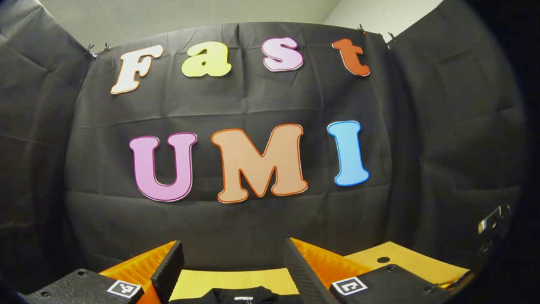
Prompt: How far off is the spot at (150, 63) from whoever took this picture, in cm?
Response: 72.2

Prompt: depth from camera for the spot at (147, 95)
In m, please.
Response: 0.682

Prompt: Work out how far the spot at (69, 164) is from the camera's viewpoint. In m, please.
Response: 0.539

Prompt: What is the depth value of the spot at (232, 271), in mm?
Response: 595

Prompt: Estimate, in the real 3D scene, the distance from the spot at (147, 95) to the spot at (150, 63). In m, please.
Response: 0.225

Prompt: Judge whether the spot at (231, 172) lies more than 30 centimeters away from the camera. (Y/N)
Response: Y.

